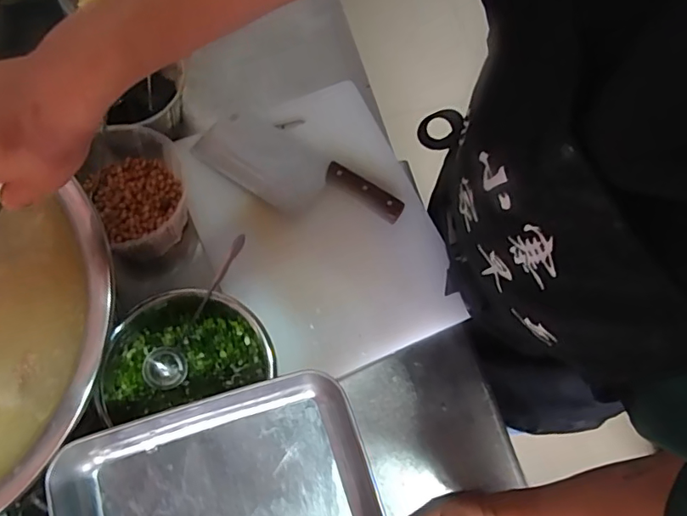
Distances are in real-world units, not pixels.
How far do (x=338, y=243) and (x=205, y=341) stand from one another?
0.217 meters

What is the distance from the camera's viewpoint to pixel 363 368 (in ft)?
2.057

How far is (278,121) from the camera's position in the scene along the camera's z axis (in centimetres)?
74.7

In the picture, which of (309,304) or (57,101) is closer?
(57,101)

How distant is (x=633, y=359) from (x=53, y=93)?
15.07 inches

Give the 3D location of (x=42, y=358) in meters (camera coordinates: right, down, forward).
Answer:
(-0.271, 0.090, 0.433)

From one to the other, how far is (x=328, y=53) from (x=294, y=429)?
1.785 feet

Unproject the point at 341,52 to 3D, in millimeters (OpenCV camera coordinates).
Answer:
(-5, -300, 757)

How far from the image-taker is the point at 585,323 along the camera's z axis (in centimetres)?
30.6

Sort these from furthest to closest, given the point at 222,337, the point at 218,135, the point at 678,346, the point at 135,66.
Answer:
the point at 218,135 > the point at 222,337 > the point at 135,66 > the point at 678,346

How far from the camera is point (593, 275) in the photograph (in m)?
0.276

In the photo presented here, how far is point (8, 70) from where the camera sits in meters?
0.341

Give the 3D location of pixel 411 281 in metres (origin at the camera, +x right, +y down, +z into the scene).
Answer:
(0.087, 0.032, 0.661)

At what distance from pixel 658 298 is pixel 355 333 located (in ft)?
1.399

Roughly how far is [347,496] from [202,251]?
14.60 inches

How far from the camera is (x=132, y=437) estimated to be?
0.419 metres

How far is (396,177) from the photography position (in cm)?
70.5

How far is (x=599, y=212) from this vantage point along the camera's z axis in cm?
24.9

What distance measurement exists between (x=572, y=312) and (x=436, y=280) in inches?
13.64

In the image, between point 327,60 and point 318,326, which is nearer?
point 318,326

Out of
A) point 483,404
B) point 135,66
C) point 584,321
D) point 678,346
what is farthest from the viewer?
point 483,404

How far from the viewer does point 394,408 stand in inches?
24.19

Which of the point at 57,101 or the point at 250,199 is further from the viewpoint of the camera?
the point at 250,199
